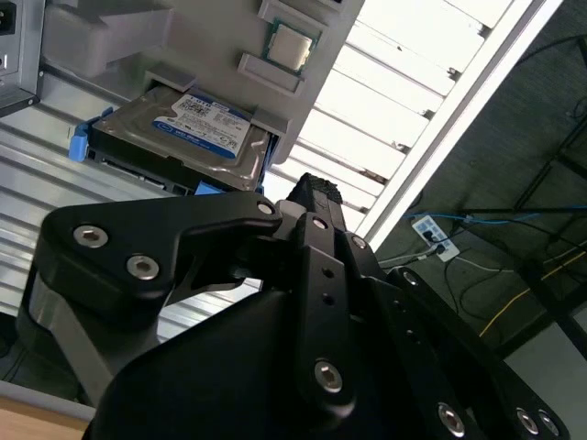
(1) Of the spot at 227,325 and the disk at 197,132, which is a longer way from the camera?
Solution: I'd go with the disk at 197,132.
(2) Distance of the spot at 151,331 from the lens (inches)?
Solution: Roughly 2.9in from the viewpoint.
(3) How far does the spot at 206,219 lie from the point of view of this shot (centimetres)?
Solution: 9.4cm.
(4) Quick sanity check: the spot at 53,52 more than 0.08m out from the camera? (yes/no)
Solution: yes
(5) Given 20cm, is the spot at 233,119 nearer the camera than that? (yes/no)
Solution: no
